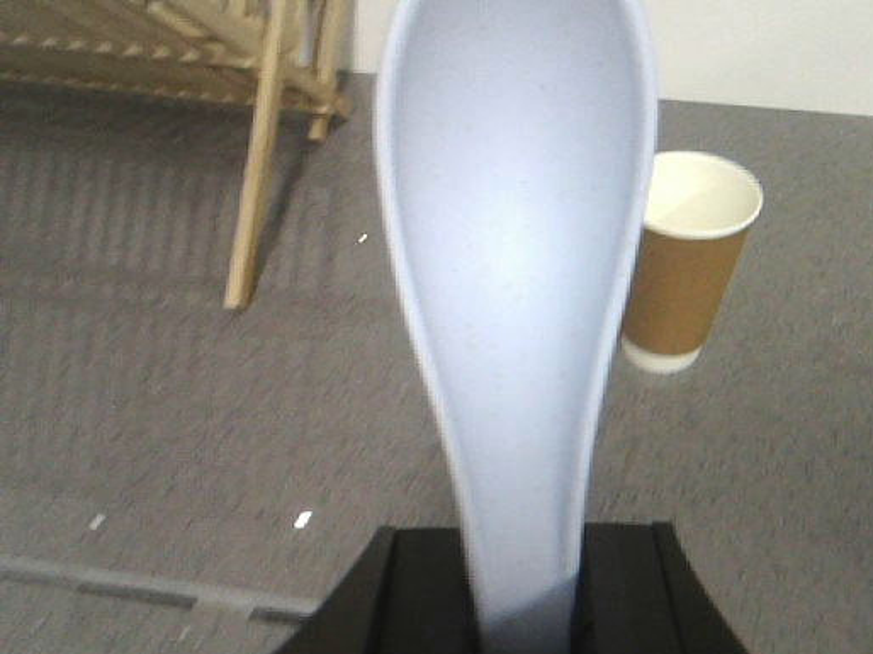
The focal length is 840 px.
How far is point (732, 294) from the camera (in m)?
0.65
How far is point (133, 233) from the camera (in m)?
0.68
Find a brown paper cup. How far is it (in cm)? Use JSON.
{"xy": [704, 204], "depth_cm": 55.8}
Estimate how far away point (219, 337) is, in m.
0.60
